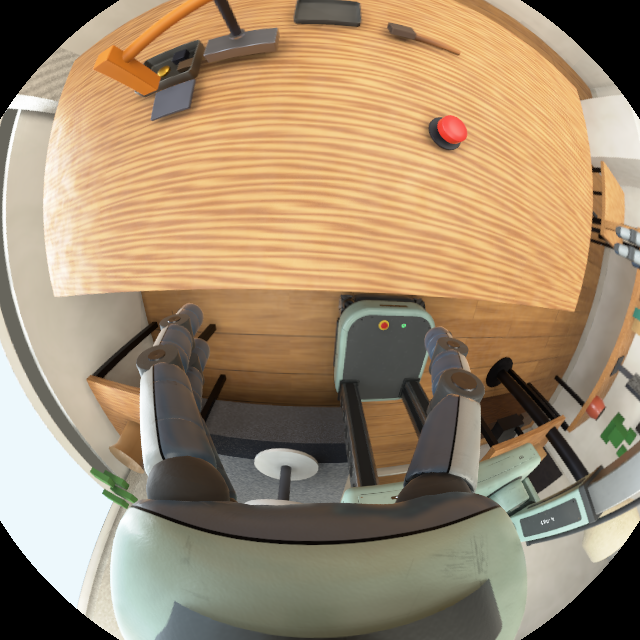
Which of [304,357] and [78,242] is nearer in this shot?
[78,242]

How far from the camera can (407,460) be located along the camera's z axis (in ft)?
6.454

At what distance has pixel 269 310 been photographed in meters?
1.237

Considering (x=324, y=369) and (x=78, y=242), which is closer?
(x=78, y=242)

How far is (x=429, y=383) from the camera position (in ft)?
4.925

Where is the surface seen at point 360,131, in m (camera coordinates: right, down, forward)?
(0.067, -0.311, 0.282)

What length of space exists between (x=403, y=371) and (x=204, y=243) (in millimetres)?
1075

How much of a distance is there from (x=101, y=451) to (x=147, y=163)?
1364mm

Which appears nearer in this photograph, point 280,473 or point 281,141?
point 281,141

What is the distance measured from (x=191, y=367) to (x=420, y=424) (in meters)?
1.065

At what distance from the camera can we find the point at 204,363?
0.117m

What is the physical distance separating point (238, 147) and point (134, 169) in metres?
0.236

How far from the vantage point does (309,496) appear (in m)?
1.097

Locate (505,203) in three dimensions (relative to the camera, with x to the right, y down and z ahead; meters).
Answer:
(0.389, -0.244, 0.320)

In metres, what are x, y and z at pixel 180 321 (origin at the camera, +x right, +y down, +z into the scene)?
(-0.066, 0.001, 0.094)

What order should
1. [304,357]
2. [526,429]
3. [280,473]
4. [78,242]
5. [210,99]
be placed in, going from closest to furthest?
1. [210,99]
2. [78,242]
3. [280,473]
4. [304,357]
5. [526,429]

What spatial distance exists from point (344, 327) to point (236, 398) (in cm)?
102.9

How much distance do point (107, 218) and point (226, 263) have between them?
0.333 m

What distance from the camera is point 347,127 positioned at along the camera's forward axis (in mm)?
279

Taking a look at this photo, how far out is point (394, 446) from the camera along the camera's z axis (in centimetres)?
182.3

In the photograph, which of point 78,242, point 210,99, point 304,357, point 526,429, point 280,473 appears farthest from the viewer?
point 526,429

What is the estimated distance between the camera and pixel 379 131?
0.281 m

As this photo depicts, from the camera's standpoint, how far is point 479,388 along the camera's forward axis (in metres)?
0.071
